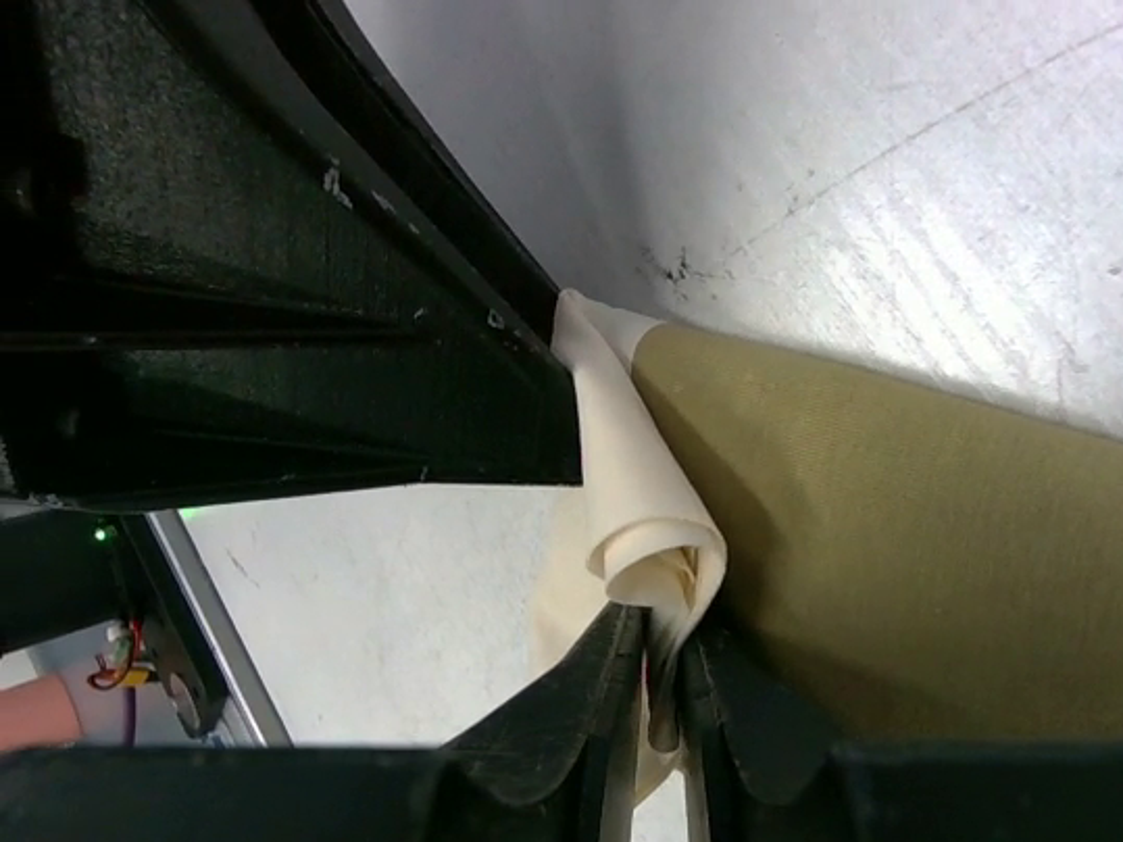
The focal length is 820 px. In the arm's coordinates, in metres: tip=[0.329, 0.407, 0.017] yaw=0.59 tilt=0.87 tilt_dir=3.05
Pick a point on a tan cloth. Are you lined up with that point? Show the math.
Tan cloth: at (955, 567)
Where the gripper would land, going straight down: (679, 584)
Gap right in the picture ≈ 0.055 m
Gap up in the picture ≈ 0.025 m
Picture right, in the arm's axes = (cos(yaw), sin(yaw)) = (cos(0.59), sin(0.59)) = (0.831, 0.556)
Picture up, in the arm's axes = (-sin(yaw), cos(yaw)) = (-0.556, 0.831)
Move = gap right · picture right + gap up · picture up = 0.055 · (0.831, 0.556) + 0.025 · (-0.556, 0.831) = (0.032, 0.051) m
Goal = tip + move = (0.329, 0.407) + (0.032, 0.051) = (0.361, 0.458) m
Distance to move = √(0.032² + 0.051²) = 0.060 m
Lined up (within 0.02 m)? 0.060 ≥ 0.02, so no
